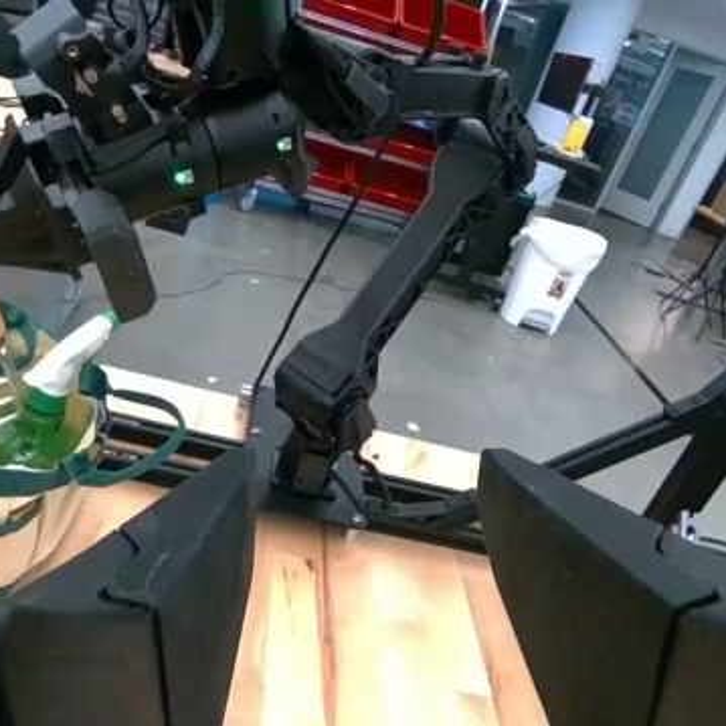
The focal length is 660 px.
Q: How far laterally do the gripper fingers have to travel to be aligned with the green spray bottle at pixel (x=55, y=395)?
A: About 7.9 in to the left, I think.
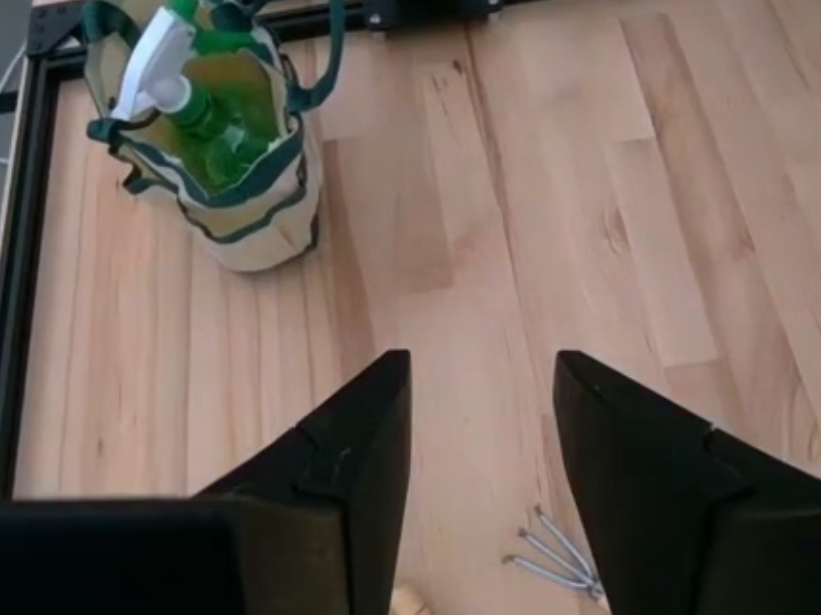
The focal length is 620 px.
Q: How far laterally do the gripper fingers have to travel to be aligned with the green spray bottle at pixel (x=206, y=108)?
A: About 6.3 in to the left, I think.
